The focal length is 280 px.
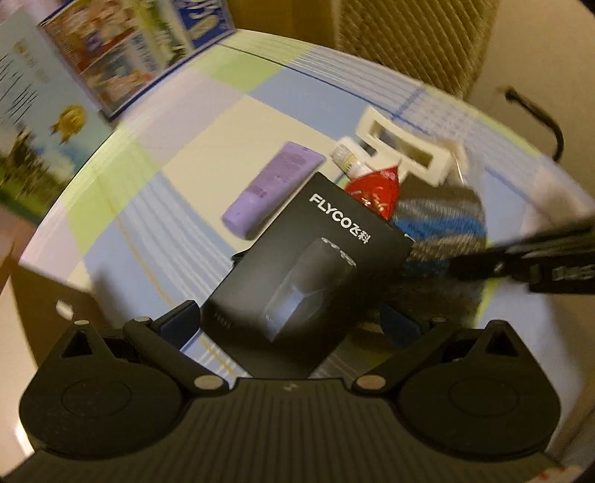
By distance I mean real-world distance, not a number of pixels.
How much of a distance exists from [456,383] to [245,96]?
1.203ft

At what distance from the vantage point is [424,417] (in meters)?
0.044

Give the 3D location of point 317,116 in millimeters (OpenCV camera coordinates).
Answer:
(30, -133, 291)

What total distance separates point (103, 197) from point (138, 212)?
8.1cm

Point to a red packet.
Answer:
(379, 190)

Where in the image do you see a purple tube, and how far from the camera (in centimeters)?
(272,186), 24.3 centimeters

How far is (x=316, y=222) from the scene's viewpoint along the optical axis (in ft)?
0.415

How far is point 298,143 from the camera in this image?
0.279 meters

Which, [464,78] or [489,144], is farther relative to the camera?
[464,78]

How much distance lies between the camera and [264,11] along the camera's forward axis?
0.519 metres

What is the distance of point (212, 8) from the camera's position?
1.118 ft

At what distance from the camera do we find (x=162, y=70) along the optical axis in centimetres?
36.9

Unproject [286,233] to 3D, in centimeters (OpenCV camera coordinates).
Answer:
(-0.2, 0.0, 12.7)

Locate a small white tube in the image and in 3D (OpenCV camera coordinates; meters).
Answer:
[348,158], at (0.050, -0.067, 0.232)

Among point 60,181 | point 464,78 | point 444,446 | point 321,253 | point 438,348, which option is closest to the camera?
point 444,446

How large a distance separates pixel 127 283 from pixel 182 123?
8.55 inches

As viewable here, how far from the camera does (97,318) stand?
228 millimetres

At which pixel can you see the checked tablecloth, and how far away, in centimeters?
[156,208], 27.7 centimeters

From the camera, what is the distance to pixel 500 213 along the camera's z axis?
0.686 feet

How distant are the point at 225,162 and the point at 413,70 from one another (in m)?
0.636

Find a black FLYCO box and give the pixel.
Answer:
(309,275)

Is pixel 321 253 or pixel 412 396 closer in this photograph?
pixel 412 396
